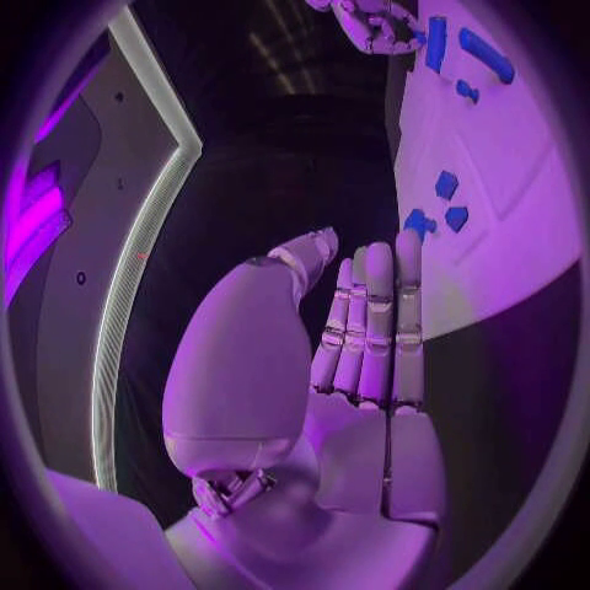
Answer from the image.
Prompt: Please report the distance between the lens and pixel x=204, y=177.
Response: About 135.5 centimeters.

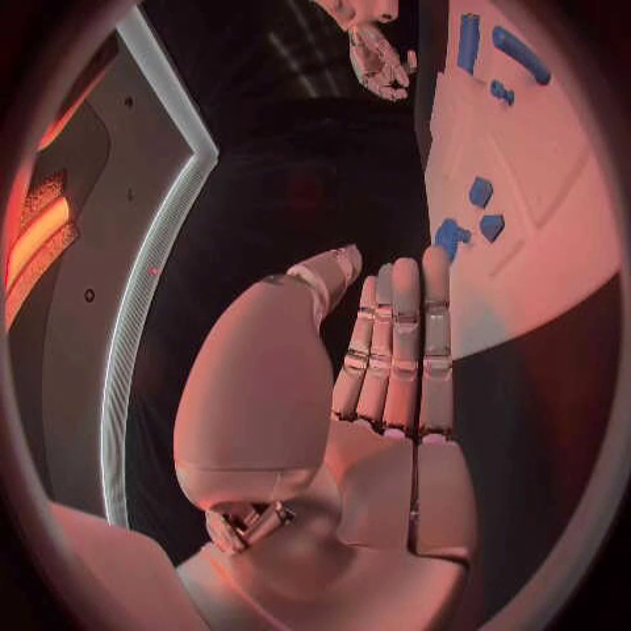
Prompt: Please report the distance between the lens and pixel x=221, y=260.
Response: About 108.8 centimeters.

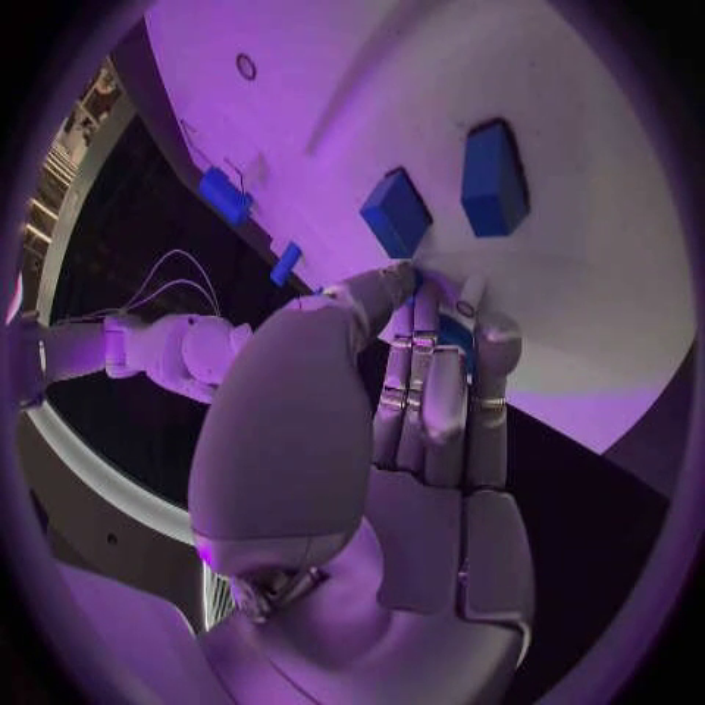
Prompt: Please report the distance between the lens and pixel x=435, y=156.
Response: About 4.5 centimeters.

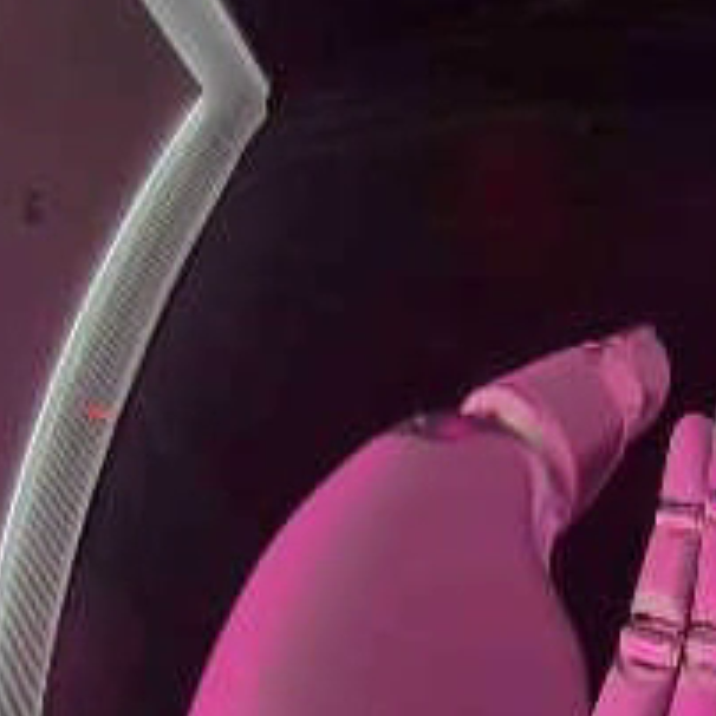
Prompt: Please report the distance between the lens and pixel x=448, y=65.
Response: About 154.8 centimeters.

